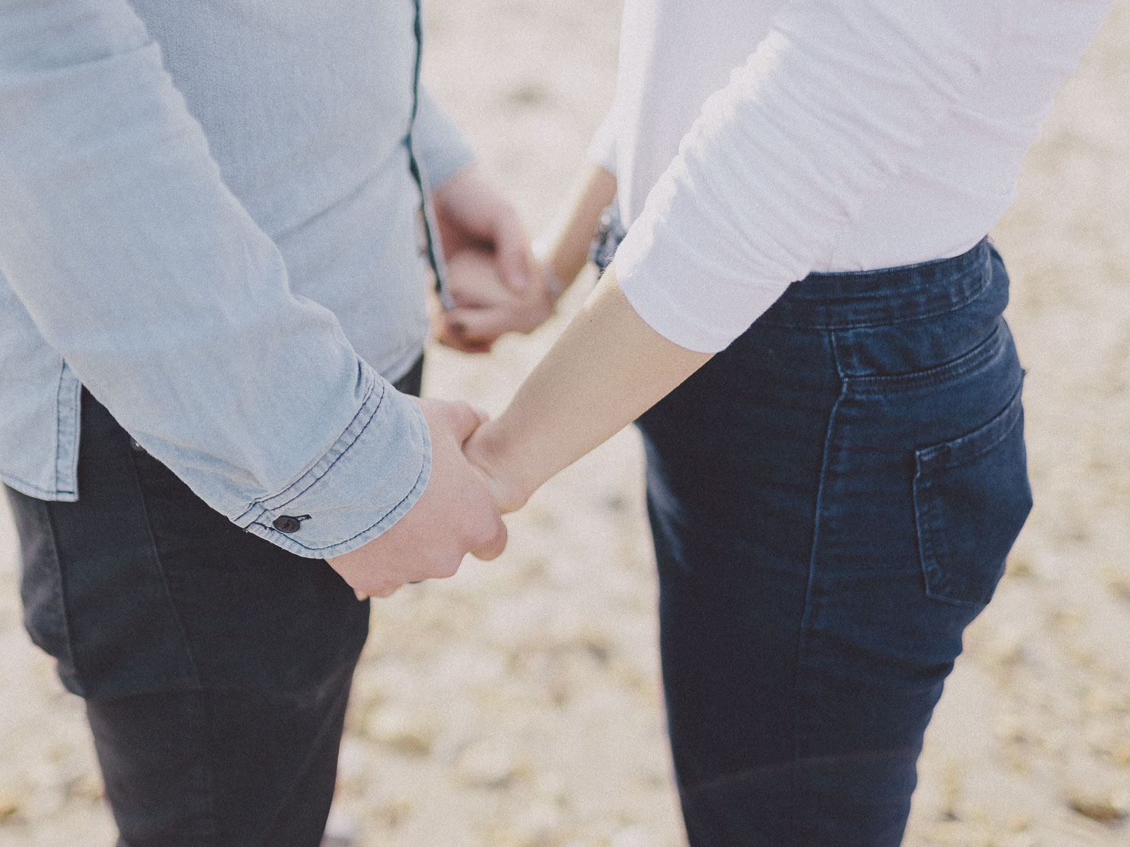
Operator: In this picture, how far from the camera is the jeans waistband at (855,287)?
[A] 35 cm
[B] 74 cm
[C] 339 cm
[D] 159 cm
Robot: B
Operator: Please estimate how far the jeans waistband at (855,287) lies from the shirt cuff at (351,482).
[A] 68 cm
[B] 311 cm
[C] 32 cm
[D] 145 cm
Robot: C
Operator: How long is it, the shirt cuff at (351,482)?
[A] 11 cm
[B] 25 cm
[C] 39 cm
[D] 17 cm
Robot: A
